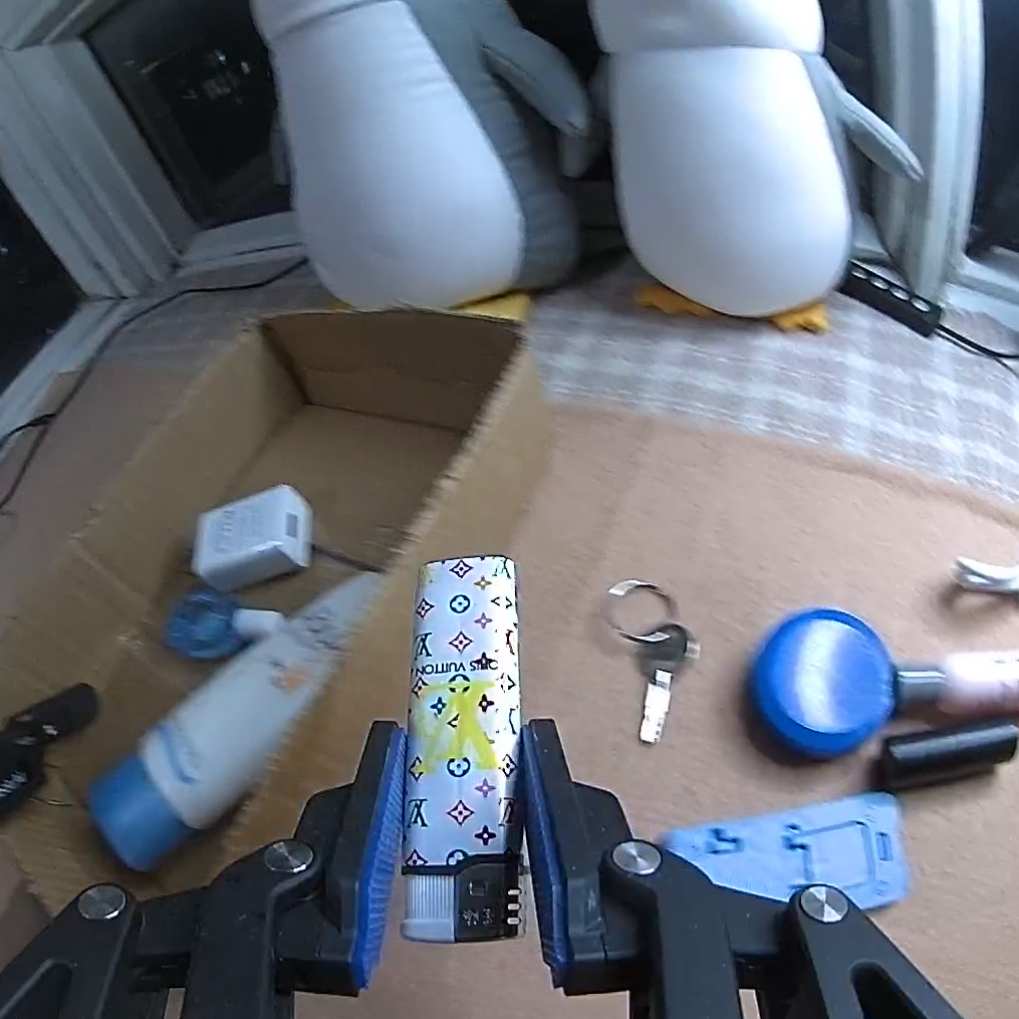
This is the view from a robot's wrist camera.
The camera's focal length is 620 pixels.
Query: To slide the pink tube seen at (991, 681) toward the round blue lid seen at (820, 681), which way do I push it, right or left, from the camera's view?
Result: Left.
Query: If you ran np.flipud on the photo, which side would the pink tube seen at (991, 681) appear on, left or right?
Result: Right.
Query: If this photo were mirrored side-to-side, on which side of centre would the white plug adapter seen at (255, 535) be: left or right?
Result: Right.
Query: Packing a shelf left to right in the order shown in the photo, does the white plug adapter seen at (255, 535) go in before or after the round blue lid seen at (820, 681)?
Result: Before.
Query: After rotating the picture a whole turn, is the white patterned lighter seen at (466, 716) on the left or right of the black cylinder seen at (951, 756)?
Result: Left.
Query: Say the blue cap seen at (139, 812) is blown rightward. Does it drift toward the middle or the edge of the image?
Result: The middle.
